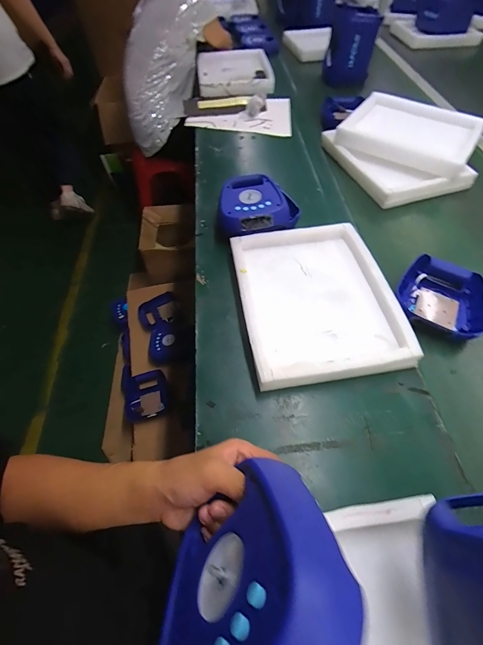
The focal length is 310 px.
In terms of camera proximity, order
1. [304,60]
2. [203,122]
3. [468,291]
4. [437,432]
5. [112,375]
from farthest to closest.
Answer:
[304,60], [112,375], [203,122], [468,291], [437,432]

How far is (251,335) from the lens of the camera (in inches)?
21.92

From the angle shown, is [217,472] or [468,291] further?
[468,291]

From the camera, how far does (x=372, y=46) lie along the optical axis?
4.012ft

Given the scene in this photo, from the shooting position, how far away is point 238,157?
39.04 inches

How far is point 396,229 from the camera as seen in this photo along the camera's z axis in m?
0.85

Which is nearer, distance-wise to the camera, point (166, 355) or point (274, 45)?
point (166, 355)

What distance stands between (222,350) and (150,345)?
0.74 m

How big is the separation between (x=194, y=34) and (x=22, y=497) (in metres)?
1.74

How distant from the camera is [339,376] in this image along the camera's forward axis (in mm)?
536

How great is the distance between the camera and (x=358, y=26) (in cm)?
115.4

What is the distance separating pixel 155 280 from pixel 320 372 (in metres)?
1.15

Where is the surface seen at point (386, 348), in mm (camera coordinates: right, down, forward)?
(257, 45, 555)

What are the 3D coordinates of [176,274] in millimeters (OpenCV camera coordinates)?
(-310, -228, 1493)

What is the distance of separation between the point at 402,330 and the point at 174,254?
1.12 metres

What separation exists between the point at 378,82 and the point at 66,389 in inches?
71.04

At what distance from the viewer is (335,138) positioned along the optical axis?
37.42 inches

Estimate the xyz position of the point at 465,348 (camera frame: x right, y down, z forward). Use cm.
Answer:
(45.0, 5.2, 62.9)

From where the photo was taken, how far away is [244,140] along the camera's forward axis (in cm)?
103.6

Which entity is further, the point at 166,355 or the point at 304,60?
the point at 304,60

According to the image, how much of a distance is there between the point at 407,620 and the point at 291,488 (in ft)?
0.89

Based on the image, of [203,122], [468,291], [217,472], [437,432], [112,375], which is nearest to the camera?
[217,472]

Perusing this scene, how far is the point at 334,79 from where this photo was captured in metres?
1.33
